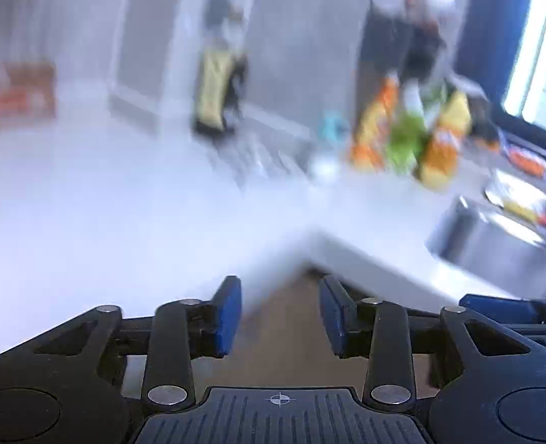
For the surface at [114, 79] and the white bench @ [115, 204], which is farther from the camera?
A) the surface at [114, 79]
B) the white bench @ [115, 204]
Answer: A
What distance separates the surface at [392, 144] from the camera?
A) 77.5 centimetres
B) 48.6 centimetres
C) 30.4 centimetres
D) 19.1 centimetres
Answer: A
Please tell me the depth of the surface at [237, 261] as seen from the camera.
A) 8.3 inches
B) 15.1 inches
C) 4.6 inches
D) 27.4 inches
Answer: B
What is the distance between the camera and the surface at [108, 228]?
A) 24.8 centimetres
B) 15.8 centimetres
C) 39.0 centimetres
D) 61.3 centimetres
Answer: C
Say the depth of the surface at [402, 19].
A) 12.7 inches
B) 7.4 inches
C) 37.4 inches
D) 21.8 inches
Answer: D
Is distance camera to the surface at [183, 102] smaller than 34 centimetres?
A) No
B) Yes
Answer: A
